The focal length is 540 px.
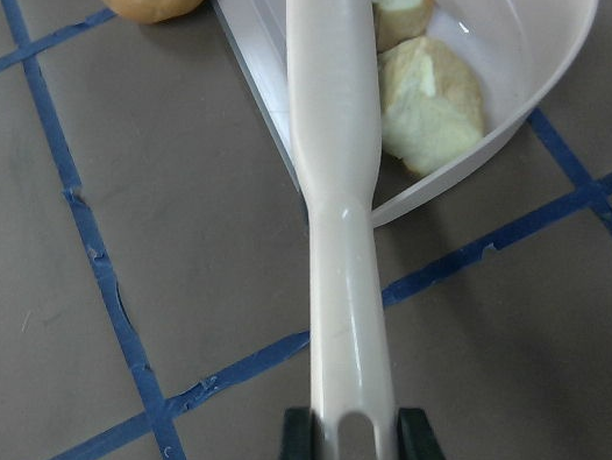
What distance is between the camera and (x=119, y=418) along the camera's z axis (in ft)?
0.834

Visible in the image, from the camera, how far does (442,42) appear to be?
0.910ft

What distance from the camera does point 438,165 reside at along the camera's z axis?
0.262 m

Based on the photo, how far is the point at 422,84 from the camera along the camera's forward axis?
0.853 ft

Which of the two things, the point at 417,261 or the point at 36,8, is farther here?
the point at 36,8

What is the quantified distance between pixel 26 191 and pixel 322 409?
235mm

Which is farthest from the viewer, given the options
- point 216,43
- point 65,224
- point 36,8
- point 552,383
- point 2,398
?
point 36,8

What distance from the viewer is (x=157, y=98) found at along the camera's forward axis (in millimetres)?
315

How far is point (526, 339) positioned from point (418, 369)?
2.04 inches

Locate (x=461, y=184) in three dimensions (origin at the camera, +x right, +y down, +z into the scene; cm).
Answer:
(7.9, -2.3, 27.6)

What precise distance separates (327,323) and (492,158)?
16.2cm

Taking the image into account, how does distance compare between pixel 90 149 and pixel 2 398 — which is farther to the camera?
pixel 90 149

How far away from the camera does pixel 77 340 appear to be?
0.270m

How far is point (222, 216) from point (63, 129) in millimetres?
113

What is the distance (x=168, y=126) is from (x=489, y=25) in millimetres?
188

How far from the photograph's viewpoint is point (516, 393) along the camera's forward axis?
23.8 centimetres

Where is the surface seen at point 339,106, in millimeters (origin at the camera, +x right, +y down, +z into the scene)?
(12, -45, 200)

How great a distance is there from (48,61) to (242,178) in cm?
15.1

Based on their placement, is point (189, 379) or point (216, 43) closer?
point (189, 379)

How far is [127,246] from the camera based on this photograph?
0.285m

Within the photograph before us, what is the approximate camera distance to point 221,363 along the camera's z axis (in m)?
0.258

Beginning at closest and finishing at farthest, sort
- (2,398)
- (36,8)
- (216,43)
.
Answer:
(2,398)
(216,43)
(36,8)

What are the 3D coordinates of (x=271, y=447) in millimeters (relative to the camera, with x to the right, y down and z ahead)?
(-16, 99, 242)
